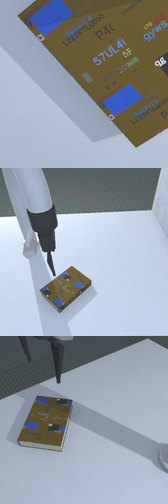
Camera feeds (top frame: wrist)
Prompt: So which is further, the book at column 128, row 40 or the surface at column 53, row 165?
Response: the surface at column 53, row 165

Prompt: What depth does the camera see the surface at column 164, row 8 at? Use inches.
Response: approximately 7.8 in

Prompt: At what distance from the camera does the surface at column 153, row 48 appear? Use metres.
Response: approximately 0.216 m

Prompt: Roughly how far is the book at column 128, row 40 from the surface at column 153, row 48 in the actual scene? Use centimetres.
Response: approximately 2.4 cm

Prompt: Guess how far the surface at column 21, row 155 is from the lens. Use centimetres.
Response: approximately 33.3 cm

